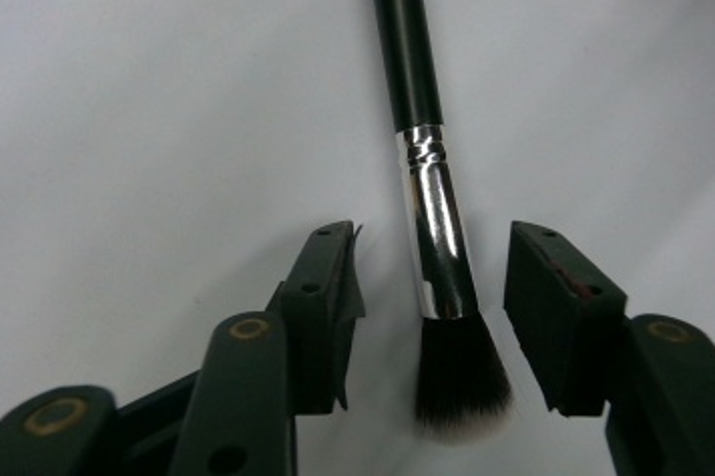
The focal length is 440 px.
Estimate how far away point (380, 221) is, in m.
0.113
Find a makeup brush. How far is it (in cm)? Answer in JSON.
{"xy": [462, 386], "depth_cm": 10.1}
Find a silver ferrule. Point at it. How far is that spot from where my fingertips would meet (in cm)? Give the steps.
Where the fingertips would meet: pixel (427, 264), depth ≈ 11.4 cm
Silver ferrule: pixel (440, 262), depth ≈ 10.3 cm
Forward = object depth - fingertip depth = 10.3 - 11.4 = -1.1 cm
Right of the fingertips ≈ 0.2 cm
Down from the fingertips ≈ -0.1 cm
Total distance = √(forward² + right² + down²) = √((-1.1)² + 0.2² + (-0.1)²) = 1.1 cm
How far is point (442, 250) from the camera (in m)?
0.102
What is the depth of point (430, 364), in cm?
10.5
